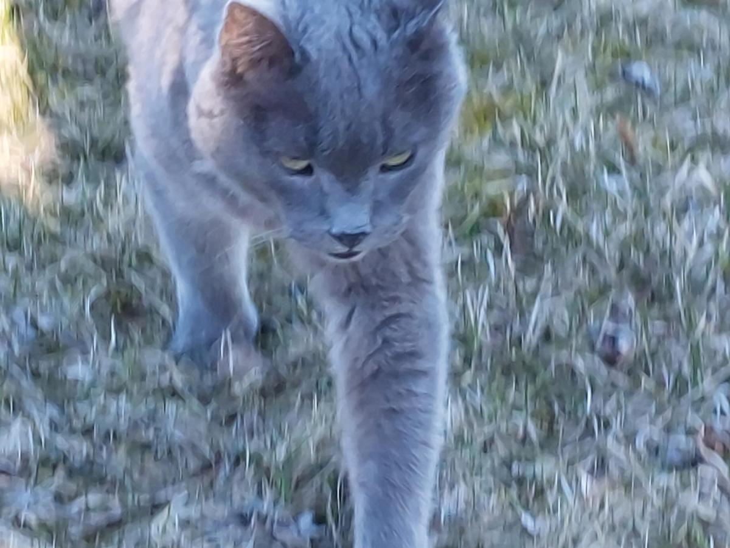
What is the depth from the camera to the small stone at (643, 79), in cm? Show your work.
Edge pixels: (621, 68), (660, 91)
Physical span parallel to the image plane ~ 2.5 cm
Span in the image = sqrt((660 - 621)**2 + (91 - 68)**2) = 45 px
Focal length ~ 1880 px
Distance = focal length * physical span / span in the image = 1880 * 2.5 / 45 = 104.4 cm
